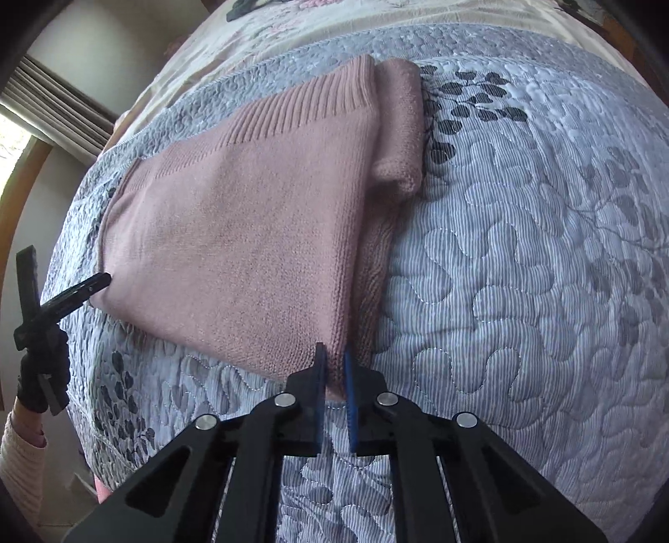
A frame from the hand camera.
Of pixel <483, 139> and pixel <336, 120>, the more distant from the viewpoint is pixel <336, 120>.
Of pixel <245, 362> and pixel <462, 222>, the more distant from the viewpoint is pixel <245, 362>.
Of pixel <214, 80> and pixel <243, 355>, the more distant from the viewpoint is pixel <214, 80>.
The depth of pixel <271, 226> is 16.4 cm.
From pixel <271, 226> to pixel <483, 139> it is 15.7 cm.
